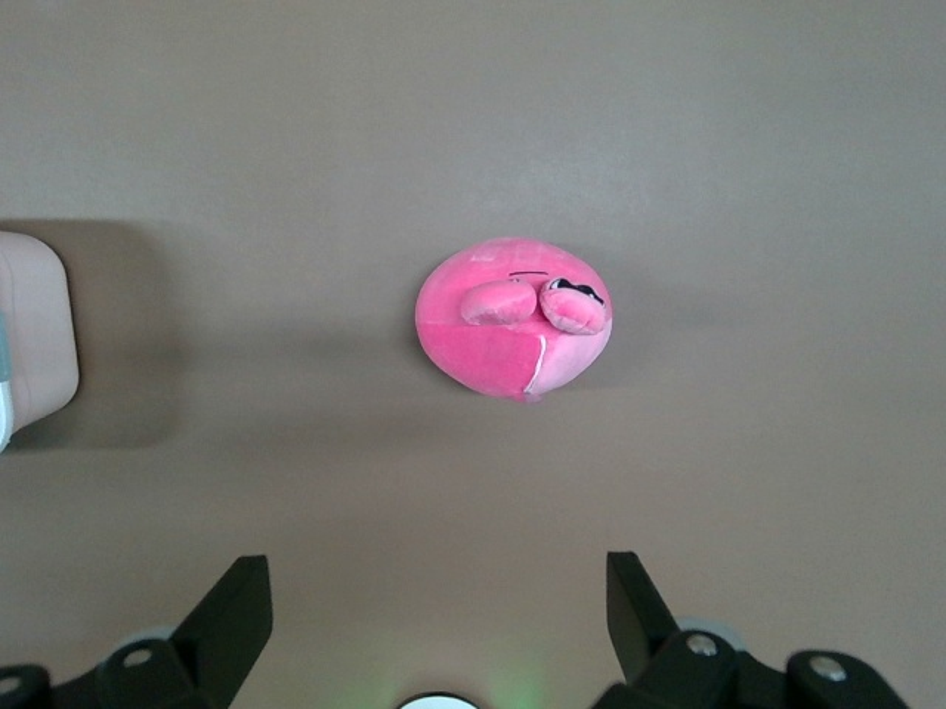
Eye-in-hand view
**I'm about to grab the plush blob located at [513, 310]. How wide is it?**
16.2 cm

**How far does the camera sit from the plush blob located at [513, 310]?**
43.8 cm

